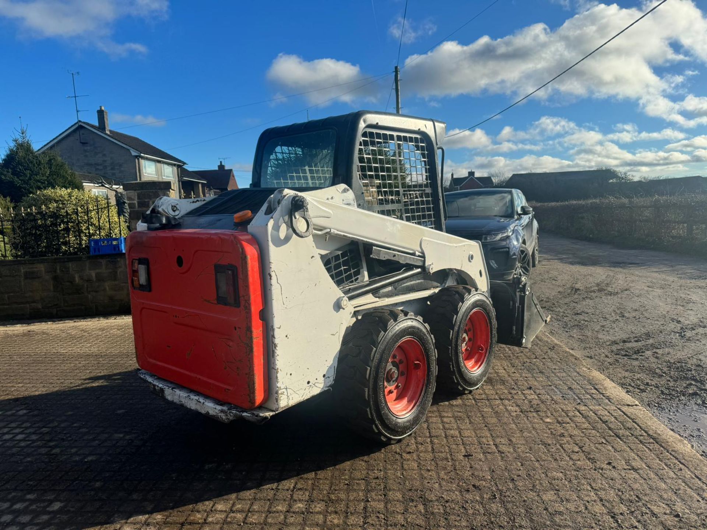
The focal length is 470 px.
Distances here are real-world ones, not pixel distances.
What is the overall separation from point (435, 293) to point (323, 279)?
1492 millimetres

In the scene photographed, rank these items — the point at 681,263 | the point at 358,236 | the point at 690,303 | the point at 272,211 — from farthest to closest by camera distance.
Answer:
the point at 681,263 → the point at 690,303 → the point at 358,236 → the point at 272,211

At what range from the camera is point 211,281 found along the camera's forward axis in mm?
2879

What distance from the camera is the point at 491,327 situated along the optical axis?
14.8ft

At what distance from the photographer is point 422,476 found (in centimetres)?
306

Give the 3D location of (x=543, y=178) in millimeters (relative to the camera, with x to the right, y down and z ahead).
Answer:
(22012, -10037, 54688)

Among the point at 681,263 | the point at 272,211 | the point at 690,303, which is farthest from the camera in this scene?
the point at 681,263

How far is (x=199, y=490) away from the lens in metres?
3.00

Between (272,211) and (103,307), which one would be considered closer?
(272,211)

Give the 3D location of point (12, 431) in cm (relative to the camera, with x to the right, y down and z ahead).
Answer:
(-287, 141, 398)

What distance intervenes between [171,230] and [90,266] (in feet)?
19.3

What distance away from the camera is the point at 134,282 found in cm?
353

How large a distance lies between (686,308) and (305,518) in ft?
24.5

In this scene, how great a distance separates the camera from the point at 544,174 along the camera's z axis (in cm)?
5562

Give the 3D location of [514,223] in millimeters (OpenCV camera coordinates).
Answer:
(2886, -740, 8445)

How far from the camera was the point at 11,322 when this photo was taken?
26.6ft

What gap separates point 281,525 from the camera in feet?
8.63

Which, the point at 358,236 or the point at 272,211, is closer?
the point at 272,211

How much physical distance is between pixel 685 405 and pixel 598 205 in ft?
60.6

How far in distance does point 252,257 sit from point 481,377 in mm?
2732

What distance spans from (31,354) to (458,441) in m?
5.74

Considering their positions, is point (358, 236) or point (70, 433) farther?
point (70, 433)

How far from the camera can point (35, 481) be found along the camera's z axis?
319 centimetres
